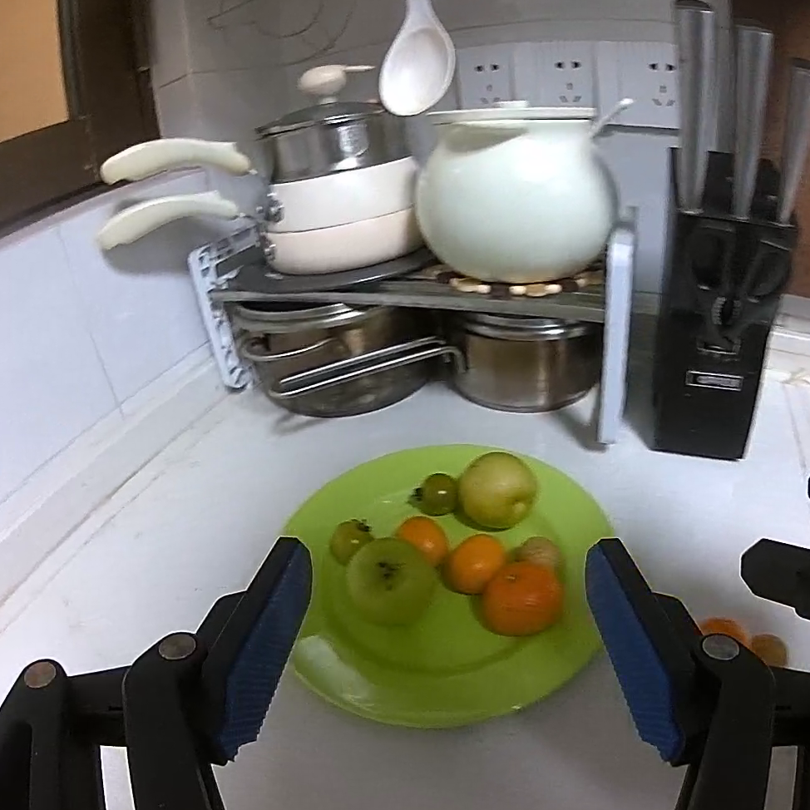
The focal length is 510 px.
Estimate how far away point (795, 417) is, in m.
0.413
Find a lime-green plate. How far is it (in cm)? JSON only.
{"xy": [442, 670], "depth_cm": 25.0}
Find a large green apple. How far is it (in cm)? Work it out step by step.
Pixel: (392, 580)
Edge pixels: (362, 547), (417, 618)
Size in pixels = √((417 − 362)² + (618 − 547)²) = 90 px
Real size ≈ 4.9 cm
Distance = focal length × real size ÷ size in pixels = 510 × 4.9 ÷ 90 = 27.8 cm
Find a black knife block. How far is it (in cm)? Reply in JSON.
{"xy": [728, 269], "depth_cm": 28.7}
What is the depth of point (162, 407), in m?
0.454
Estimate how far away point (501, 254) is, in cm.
34.1
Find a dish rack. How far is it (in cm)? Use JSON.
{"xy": [609, 302], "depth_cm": 32.0}
